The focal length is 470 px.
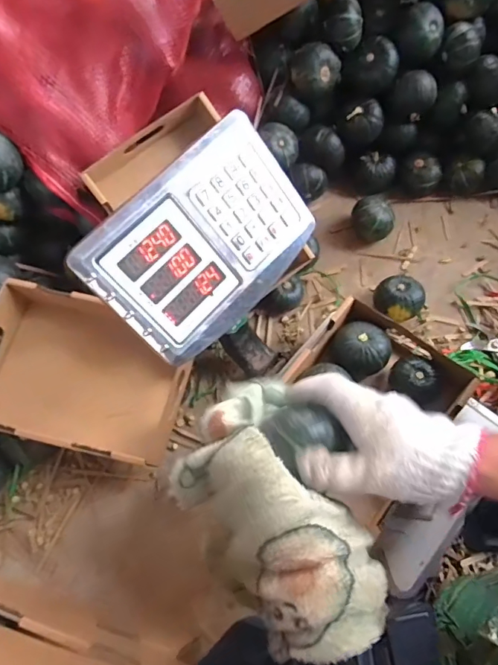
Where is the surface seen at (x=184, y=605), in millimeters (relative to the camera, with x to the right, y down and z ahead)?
(-91, 395, 669)

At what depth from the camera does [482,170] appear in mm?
865

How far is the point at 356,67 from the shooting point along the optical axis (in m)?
0.797

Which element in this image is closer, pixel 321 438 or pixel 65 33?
pixel 321 438

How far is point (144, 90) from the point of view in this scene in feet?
2.587

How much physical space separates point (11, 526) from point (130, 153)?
60.2 centimetres

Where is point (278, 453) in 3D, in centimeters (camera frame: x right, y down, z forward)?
(2.3, 9.3, 35.1)

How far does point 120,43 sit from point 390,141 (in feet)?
1.578

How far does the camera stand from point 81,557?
0.725 m

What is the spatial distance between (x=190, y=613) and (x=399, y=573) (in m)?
0.303

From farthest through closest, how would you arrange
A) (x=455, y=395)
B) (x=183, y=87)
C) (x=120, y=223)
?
(x=183, y=87), (x=455, y=395), (x=120, y=223)

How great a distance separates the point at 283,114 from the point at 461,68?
12.21 inches

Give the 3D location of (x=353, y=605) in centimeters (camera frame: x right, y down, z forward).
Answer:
(7.1, 18.4, 30.0)

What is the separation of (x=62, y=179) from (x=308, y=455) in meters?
0.629

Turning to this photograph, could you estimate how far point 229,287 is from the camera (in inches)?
20.62

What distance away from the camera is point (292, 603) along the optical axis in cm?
30.5

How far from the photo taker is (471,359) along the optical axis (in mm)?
764

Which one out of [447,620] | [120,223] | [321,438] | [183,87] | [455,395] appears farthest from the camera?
[183,87]

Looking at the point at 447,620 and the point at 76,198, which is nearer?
the point at 447,620

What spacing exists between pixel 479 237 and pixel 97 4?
0.736 meters

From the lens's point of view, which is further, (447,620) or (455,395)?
(455,395)

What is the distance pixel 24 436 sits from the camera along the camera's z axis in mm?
675

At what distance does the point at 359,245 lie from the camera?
2.934ft
